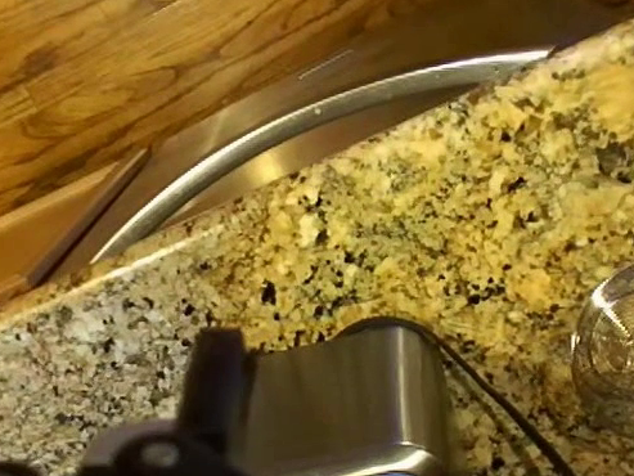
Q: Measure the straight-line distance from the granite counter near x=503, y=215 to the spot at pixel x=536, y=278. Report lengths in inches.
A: ~2.3 in
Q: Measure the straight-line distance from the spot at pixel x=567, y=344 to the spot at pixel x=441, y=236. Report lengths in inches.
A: ~5.5 in
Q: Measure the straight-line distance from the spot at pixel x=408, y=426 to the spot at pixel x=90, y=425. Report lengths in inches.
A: ~12.8 in
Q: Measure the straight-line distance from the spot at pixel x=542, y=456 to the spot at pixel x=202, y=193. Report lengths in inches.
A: ~14.6 in
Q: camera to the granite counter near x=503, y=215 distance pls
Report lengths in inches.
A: ~28.5 in
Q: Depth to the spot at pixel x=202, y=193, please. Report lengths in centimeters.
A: ~83.7 cm
